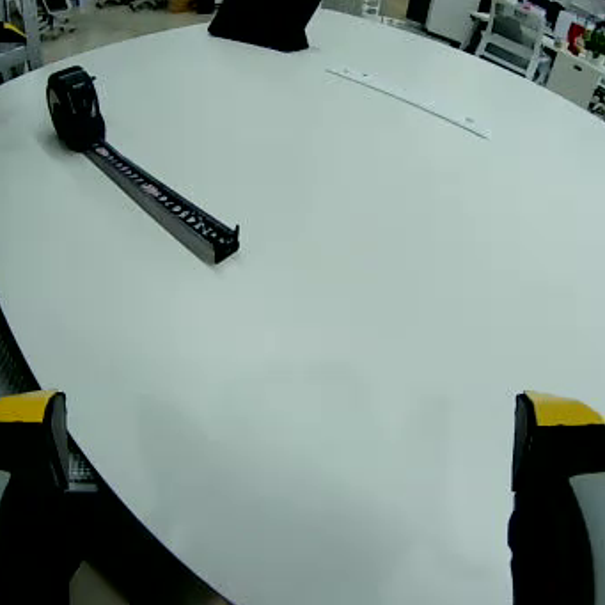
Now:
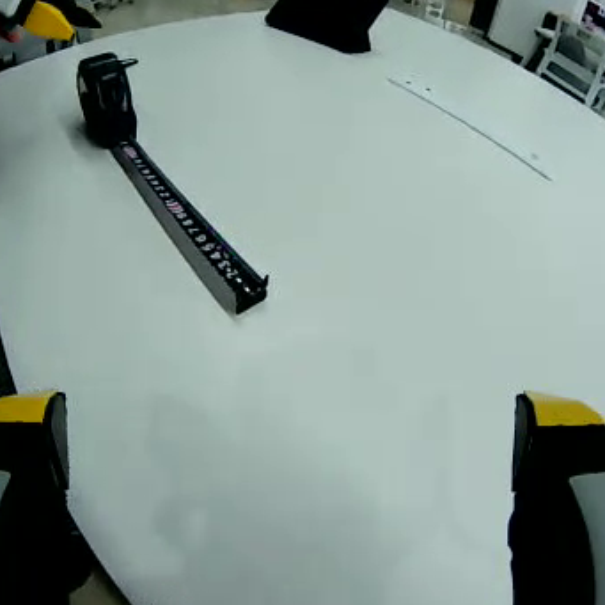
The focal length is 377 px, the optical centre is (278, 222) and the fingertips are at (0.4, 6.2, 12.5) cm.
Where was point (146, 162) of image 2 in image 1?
[118, 157]
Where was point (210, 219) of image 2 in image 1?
[181, 192]
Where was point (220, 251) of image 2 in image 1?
[195, 215]
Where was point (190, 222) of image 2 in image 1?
[165, 198]
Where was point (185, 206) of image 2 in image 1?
[158, 186]
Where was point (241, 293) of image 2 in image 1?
[217, 245]
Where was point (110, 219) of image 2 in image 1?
[92, 206]
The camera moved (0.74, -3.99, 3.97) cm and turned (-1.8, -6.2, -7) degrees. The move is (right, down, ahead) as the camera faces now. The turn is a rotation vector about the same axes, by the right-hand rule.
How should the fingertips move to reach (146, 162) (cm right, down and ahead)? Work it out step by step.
In image 1: (118, 157)
Lens distortion: too large to triangulate
Depth: about 32.8 cm
Right of the camera: about -12.2 cm
Down from the camera: about -5.5 cm
Offset = (right, down, depth) - fingertips = (-12.2, -5.5, 32.8) - (0.4, 6.2, 12.5) = (-12.6, -11.7, 20.3) cm
Between the fingers? no
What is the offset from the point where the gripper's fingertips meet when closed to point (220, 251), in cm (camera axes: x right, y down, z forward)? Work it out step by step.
In image 1: (195, 215)
Lens distortion: small
With the camera's turn undone = (195, 215) rotated by (1.8, 6.2, 7) degrees = (239, 196)
Shift in y = 196 - 251 = -55 px
Pixels from centre = 196 - 222 = -26 px
Depth = (focal length * move down - pixels from centre * move ahead) / shift = (377 * (-3.99) - (-26) * 3.97) / (-55) = (-1504.23 - (-103.22)) / (-55) = -1401.01 / (-55) = 25.5 cm
Right of the camera = (x - centre x) * depth / focal length = (220 - 278) * 25.5 / 377 = -3.9 cm
Down from the camera = (y - centre y) * depth / focal length = (251 - 222) * 25.5 / 377 = 2.0 cm
Offset = (right, down, depth) - fingertips = (-3.9, 2.0, 25.5) - (0.4, 6.2, 12.5) = (-4.3, -4.2, 13.0) cm
Between the fingers? no
